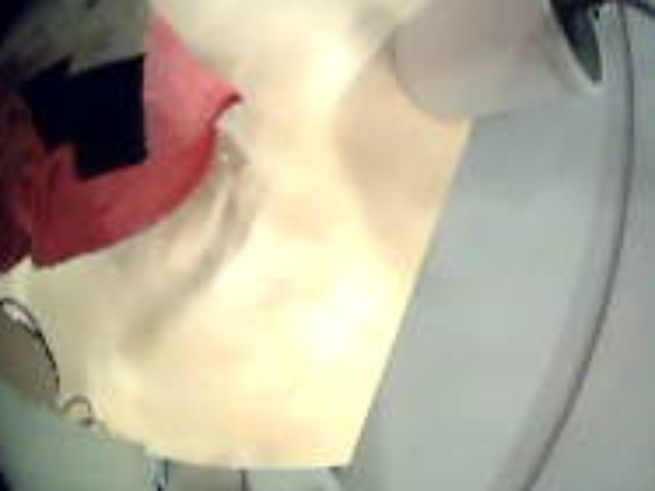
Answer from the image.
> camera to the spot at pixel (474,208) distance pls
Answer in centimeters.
77.9 centimeters
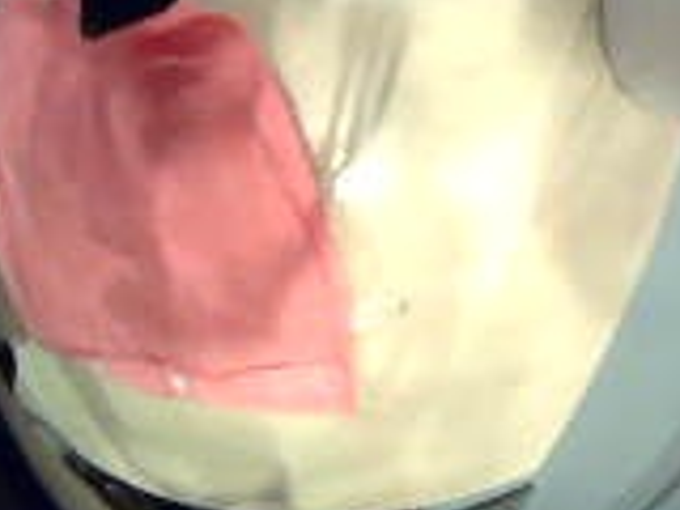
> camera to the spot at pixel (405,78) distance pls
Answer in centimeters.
15.0 centimeters
